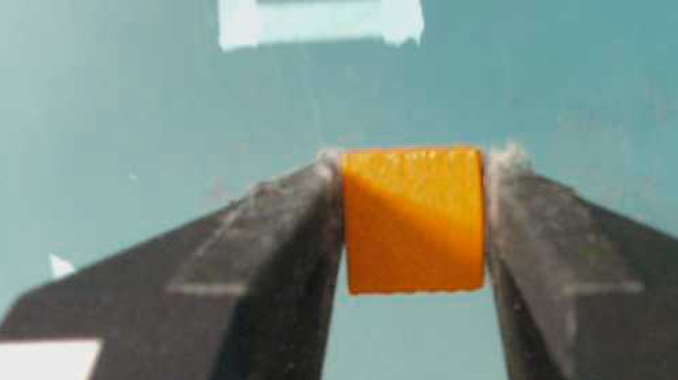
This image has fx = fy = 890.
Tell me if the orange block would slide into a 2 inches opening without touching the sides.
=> yes
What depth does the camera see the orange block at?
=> 6 inches
